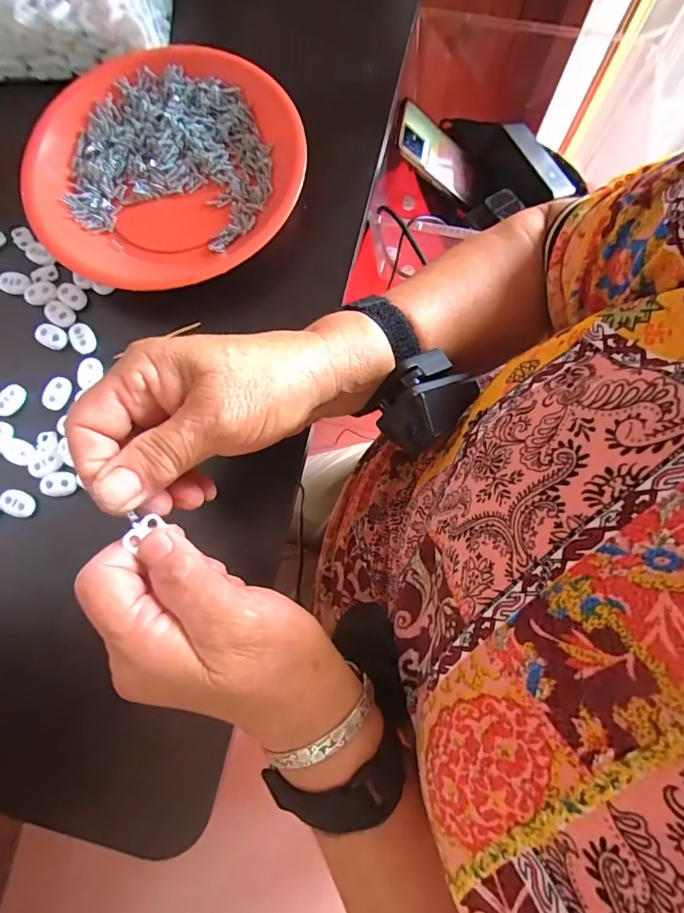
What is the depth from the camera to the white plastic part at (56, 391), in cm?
31.5
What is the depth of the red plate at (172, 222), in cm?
33.3
